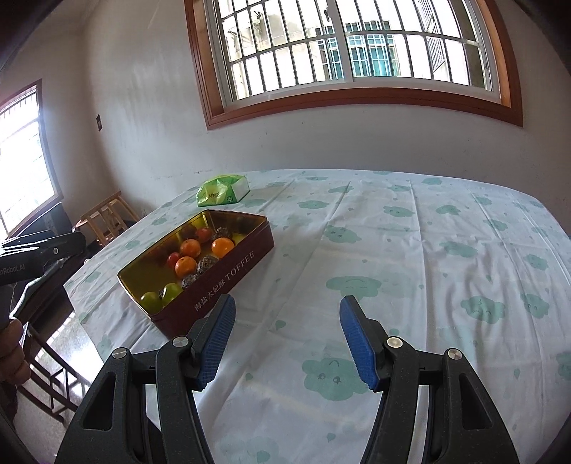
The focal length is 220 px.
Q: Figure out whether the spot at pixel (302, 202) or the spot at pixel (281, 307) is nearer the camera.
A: the spot at pixel (281, 307)
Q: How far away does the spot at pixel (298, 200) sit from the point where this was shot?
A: about 0.521m
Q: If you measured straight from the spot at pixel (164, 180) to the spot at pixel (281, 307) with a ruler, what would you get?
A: about 1.686m
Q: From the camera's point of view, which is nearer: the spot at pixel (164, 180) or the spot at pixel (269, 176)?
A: the spot at pixel (269, 176)
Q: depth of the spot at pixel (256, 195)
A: about 0.597m
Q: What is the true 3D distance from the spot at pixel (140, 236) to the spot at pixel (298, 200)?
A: about 0.454m
